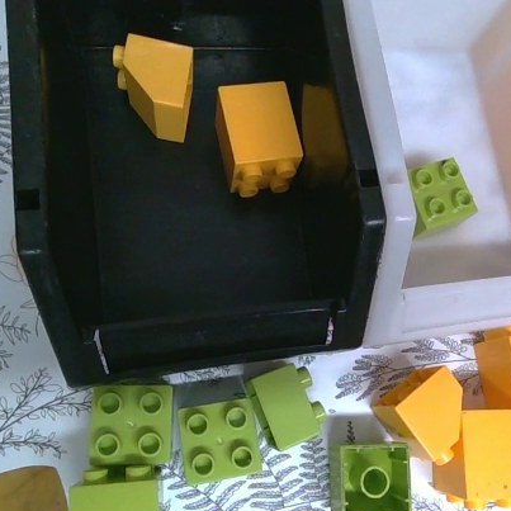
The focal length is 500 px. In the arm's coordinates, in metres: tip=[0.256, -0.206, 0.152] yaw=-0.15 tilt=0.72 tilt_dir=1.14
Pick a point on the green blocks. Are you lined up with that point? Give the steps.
Green blocks: at (219, 438)
Where the gripper would land if it went straight down: (242, 452)
Gap right in the image ≈ -0.009 m
Gap up in the image ≈ 0.006 m
Image right, in the arm's axes = (cos(yaw), sin(yaw)) = (cos(-0.15), sin(-0.15)) = (0.989, -0.149)
Image up, in the arm's axes = (-sin(yaw), cos(yaw)) = (0.149, 0.989)
Move = gap right × image right + gap up × image up = -0.009 × (0.989, -0.149) + 0.006 × (0.149, 0.989) = (-0.008, 0.007) m
New position = tip + move = (0.256, -0.206) + (-0.008, 0.007) = (0.248, -0.199) m
Length of the move = √((-0.008)² + 0.007²) = 0.011 m
Lined up (within 0.02 m)? 0.011 < 0.02, so yes
